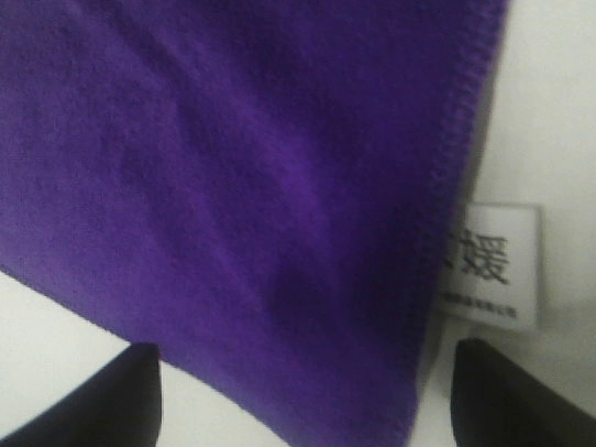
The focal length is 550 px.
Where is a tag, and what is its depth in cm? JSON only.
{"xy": [489, 283], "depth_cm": 10.1}
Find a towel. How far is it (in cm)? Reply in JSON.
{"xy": [221, 173], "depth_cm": 12.3}
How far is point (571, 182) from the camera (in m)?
0.090
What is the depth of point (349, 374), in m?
0.125
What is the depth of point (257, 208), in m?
0.121
